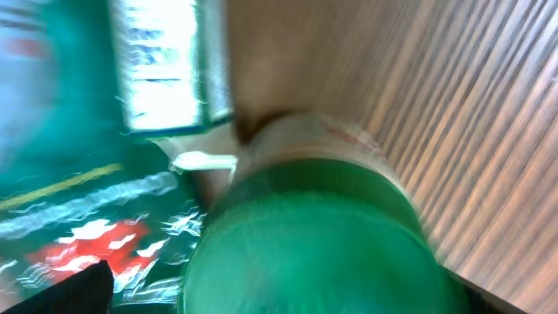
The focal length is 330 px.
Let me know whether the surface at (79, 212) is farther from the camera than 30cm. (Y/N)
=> N
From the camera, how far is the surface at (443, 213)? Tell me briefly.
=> The surface at (443, 213) appears at a camera distance of 15.4cm.
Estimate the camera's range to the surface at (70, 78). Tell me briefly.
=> The z-distance from the camera to the surface at (70, 78) is 13.3cm.
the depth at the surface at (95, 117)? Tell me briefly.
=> From the viewpoint of this photo, the surface at (95, 117) is 13.9cm away.
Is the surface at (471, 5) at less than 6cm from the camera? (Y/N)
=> N
